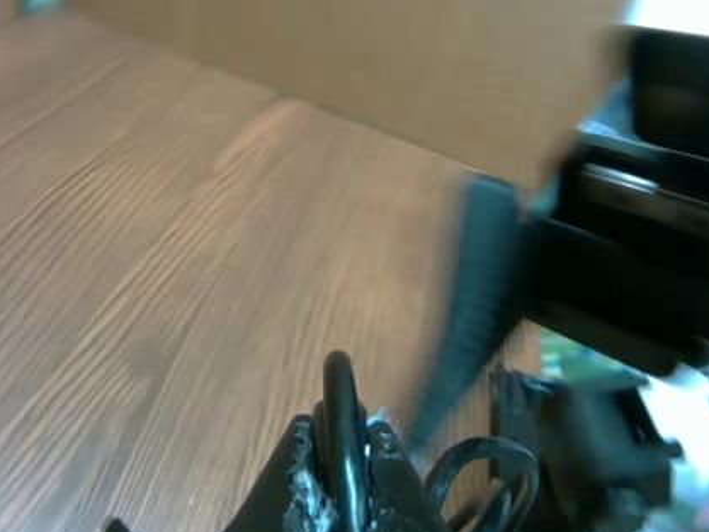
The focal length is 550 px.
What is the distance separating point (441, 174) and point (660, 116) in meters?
0.711

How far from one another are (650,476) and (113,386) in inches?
15.00

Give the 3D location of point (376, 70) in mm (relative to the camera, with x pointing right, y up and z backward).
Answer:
(32, 285, -798)

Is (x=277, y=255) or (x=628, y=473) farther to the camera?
(x=277, y=255)

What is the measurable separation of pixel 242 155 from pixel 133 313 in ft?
0.952

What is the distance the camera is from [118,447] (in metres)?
0.406

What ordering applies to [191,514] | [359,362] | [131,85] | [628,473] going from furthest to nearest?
1. [131,85]
2. [359,362]
3. [191,514]
4. [628,473]

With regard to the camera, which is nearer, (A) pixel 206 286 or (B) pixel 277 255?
(A) pixel 206 286

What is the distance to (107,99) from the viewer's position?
2.314 ft

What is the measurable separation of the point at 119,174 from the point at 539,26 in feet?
1.829

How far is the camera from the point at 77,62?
0.748m

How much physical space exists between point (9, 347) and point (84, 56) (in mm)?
496

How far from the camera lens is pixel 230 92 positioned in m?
0.811

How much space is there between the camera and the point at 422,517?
63 millimetres

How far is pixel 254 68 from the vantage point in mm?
836

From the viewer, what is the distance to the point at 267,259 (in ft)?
1.933

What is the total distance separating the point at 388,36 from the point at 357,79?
0.078 metres

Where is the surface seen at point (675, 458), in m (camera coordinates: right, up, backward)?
(0.187, -0.111, -0.322)

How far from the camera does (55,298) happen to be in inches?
18.80

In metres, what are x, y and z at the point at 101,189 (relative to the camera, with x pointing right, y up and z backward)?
(-0.273, 0.083, -0.589)

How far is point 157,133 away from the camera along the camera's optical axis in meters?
0.688

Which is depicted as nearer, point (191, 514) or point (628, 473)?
point (628, 473)

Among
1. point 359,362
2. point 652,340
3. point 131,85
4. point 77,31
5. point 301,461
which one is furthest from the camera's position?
point 77,31
